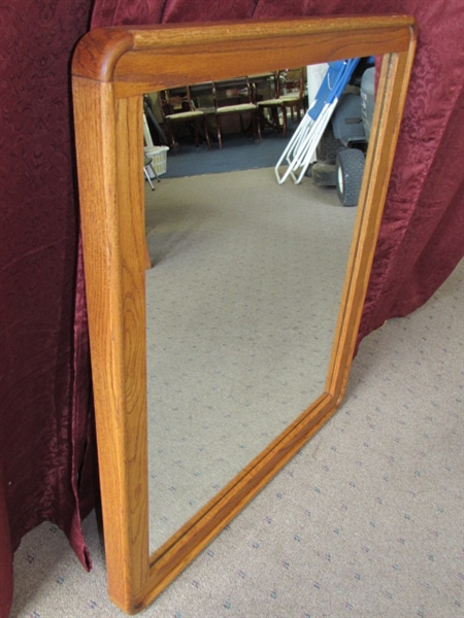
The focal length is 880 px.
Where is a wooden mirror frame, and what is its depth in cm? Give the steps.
Location: (126, 250)
Endpoints: (122, 609), (241, 24)
Size in pixels = √((241 - 122)² + (609 - 24)²) = 597 px
True size ≈ 96.4 cm
Depth = focal length · true size / size in pixels = 880 · 96.4 / 597 = 142.1 cm
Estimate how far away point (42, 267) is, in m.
1.475
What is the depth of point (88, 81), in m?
1.242
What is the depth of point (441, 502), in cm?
198.7
